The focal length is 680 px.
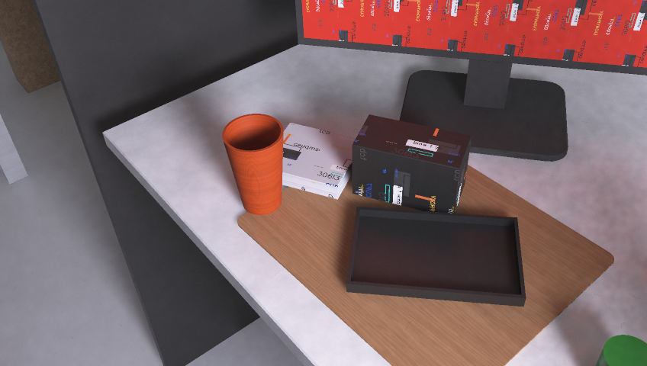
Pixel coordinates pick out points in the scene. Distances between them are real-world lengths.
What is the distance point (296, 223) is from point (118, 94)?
39.1 centimetres

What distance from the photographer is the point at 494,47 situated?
2.810 ft

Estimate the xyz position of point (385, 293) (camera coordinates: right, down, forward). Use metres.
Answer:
(0.066, 0.116, 0.713)

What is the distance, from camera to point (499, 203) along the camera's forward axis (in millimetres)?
809

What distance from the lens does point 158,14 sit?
0.981 meters

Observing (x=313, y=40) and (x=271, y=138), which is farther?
(x=313, y=40)

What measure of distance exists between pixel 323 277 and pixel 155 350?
90.8 centimetres

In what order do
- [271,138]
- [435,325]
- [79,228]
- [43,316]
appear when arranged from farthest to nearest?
[79,228] > [43,316] > [271,138] > [435,325]

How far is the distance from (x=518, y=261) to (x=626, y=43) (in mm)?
310

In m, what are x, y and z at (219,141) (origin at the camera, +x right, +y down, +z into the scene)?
(-0.141, -0.056, 0.918)

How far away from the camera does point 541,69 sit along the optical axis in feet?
3.335

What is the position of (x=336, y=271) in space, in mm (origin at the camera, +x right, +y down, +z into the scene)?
(15, 97, 742)

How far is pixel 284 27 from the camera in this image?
1.147 metres

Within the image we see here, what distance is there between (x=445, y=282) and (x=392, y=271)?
5.8cm

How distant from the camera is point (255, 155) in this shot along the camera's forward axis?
28.85 inches

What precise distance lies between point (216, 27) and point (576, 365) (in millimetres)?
715

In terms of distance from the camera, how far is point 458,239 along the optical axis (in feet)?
2.514

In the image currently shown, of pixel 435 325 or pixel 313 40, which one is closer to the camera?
pixel 435 325

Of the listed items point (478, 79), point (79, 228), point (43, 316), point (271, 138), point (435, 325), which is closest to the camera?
point (435, 325)

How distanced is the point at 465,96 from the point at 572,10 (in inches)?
7.21

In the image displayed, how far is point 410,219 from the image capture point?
0.791 meters

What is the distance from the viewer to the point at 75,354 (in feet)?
4.976
